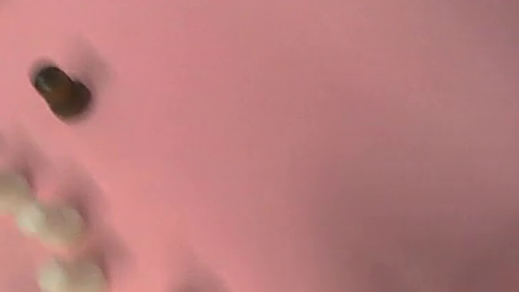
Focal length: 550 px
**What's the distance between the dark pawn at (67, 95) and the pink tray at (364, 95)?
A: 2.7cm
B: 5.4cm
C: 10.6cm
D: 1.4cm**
C

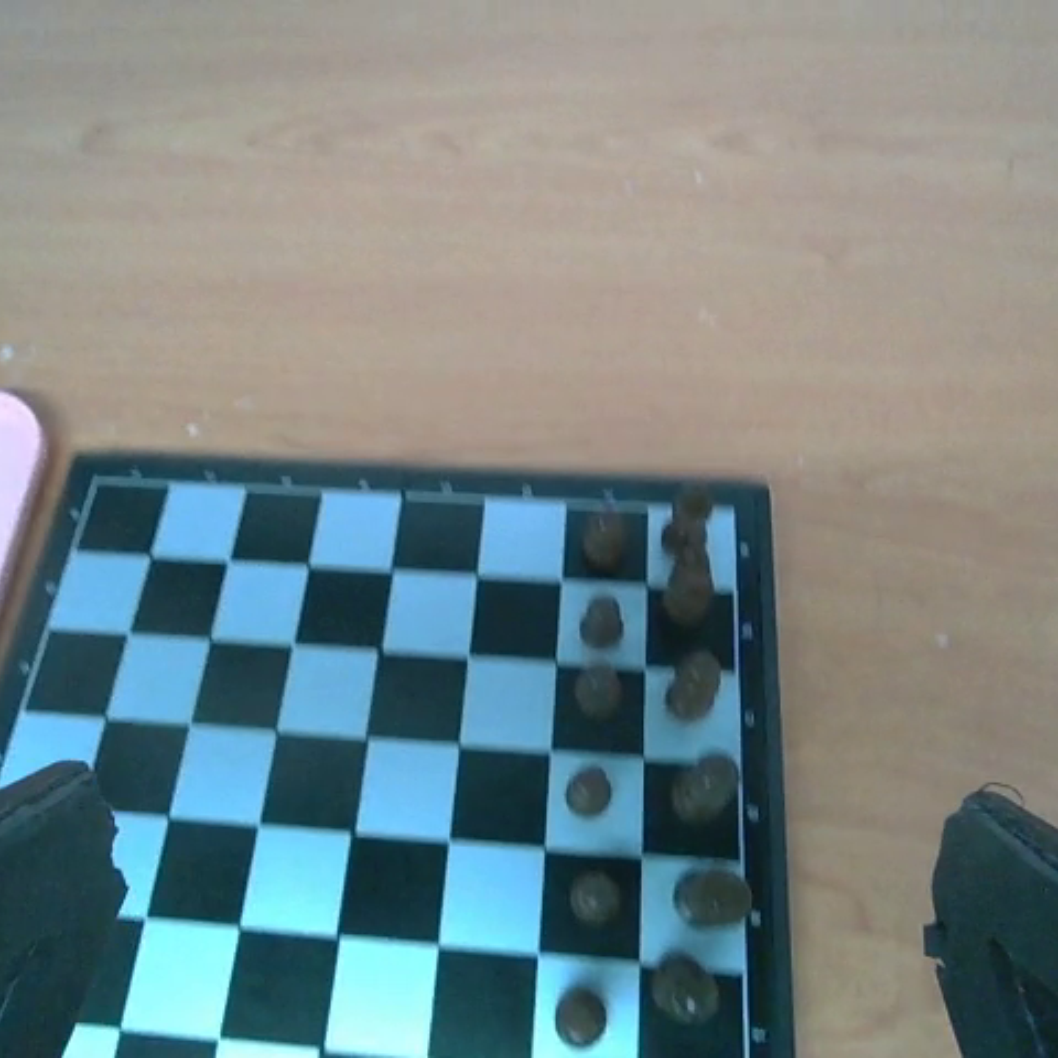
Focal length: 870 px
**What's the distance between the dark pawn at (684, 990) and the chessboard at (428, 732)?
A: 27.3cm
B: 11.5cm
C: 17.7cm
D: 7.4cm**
B

